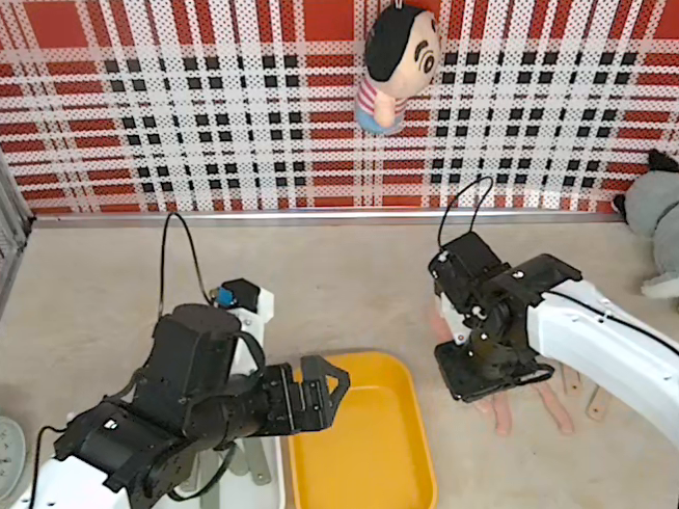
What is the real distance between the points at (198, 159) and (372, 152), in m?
0.276
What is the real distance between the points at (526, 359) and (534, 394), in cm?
20.4
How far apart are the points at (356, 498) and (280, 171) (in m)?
0.556
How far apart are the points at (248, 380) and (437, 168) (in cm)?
65.9
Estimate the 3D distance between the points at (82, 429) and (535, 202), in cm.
92.0
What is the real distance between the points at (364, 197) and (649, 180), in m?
0.452
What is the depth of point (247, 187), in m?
1.260
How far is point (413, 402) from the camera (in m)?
0.943
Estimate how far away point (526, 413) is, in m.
1.006
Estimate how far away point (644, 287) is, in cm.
107.7
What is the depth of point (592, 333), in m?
0.610
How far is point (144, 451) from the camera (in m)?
0.544
